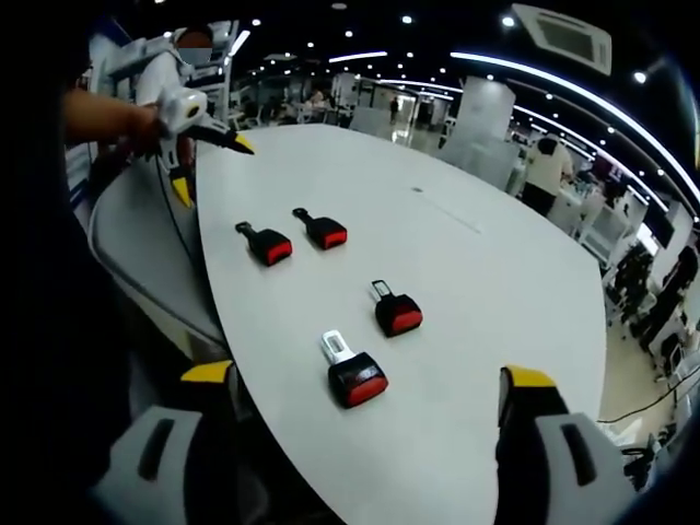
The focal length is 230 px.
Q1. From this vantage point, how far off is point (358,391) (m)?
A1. Around 0.198 m.

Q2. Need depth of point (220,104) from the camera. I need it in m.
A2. Around 1.519 m.

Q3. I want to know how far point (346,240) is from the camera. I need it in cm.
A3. Around 40.5 cm.

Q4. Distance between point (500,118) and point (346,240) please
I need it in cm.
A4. Around 491.0 cm.

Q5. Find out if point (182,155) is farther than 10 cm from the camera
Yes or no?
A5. Yes.

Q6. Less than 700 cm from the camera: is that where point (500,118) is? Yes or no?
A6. Yes.

